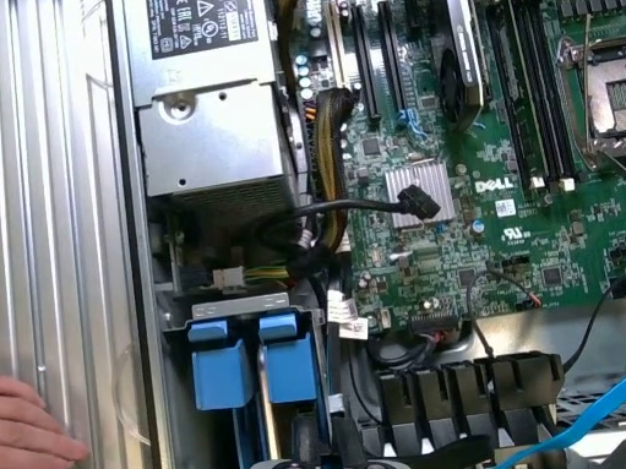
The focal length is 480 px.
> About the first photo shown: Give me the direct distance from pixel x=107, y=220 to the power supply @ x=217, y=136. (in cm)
21.6
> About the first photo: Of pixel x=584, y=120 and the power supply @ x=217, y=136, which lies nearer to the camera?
power supply @ x=217, y=136
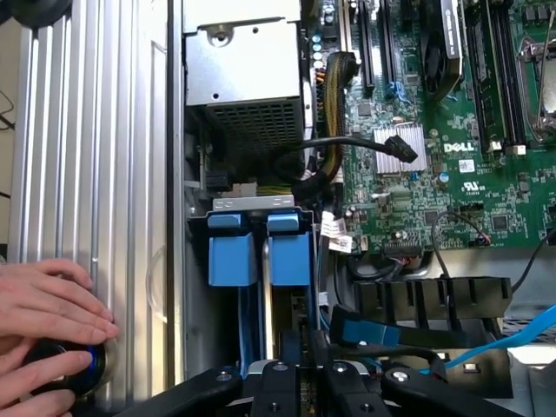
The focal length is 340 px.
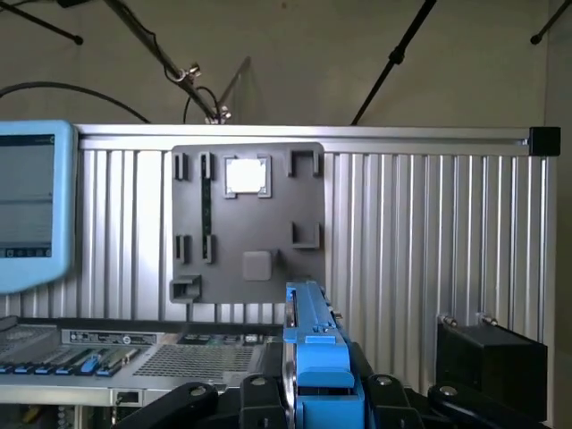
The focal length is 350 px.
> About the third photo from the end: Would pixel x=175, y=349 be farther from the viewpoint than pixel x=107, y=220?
No.
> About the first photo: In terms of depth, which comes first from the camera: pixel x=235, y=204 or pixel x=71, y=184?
pixel x=235, y=204
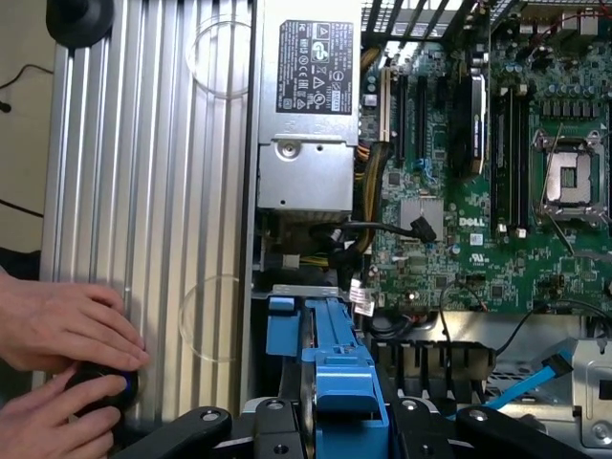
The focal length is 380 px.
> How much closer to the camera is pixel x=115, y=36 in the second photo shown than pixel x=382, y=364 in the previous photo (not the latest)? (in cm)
9.0
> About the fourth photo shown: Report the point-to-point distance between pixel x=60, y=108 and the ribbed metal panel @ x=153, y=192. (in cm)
14.7
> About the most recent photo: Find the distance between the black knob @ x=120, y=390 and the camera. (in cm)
36.9
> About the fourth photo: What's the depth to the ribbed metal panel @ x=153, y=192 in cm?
42.4
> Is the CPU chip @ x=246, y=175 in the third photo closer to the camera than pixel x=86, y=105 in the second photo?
No.
